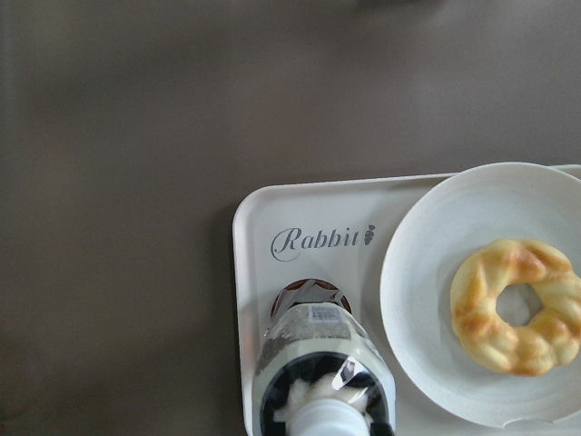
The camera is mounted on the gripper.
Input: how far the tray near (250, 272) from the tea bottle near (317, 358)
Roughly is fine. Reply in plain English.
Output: Approximately 17 cm.
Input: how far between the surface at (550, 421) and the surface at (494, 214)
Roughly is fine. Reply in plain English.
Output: I get 16 cm.
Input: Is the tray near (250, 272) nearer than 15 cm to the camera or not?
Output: no
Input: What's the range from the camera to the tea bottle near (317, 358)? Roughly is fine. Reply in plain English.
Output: Roughly 19 cm from the viewpoint.
